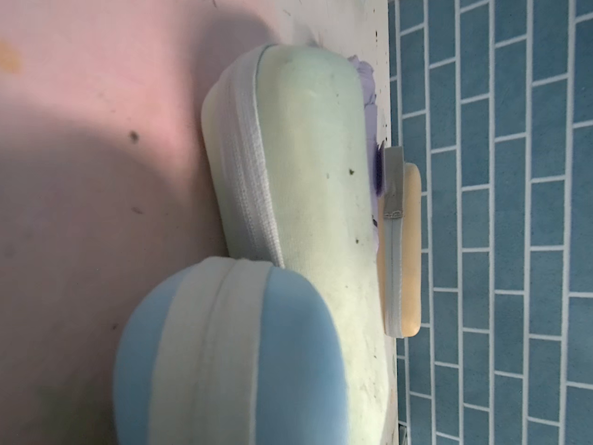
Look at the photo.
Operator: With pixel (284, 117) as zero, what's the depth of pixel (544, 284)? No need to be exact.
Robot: about 17 inches
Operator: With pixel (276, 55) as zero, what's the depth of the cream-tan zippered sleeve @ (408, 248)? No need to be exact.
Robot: about 10 inches
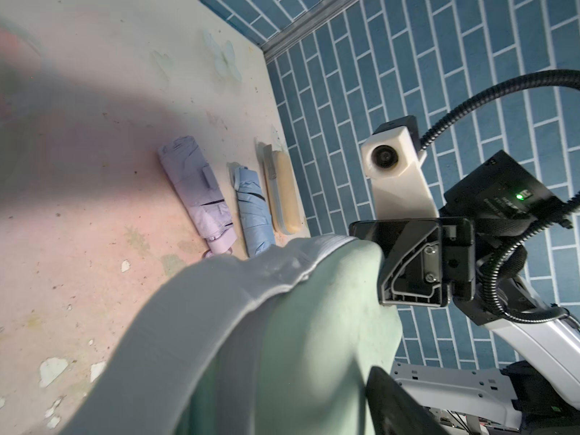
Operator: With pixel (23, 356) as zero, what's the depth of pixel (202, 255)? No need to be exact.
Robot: about 7 inches
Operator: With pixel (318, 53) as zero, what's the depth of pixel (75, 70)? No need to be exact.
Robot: about -18 inches
